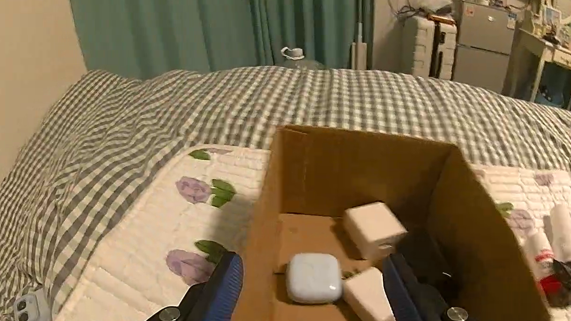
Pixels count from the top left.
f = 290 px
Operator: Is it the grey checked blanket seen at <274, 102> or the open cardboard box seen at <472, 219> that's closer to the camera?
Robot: The open cardboard box.
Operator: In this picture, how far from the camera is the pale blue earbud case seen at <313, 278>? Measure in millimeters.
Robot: Roughly 244 millimeters.
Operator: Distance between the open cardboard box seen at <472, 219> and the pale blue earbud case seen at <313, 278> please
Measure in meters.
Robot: I'd say 0.151 meters.
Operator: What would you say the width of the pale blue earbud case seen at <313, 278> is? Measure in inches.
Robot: 2.0 inches
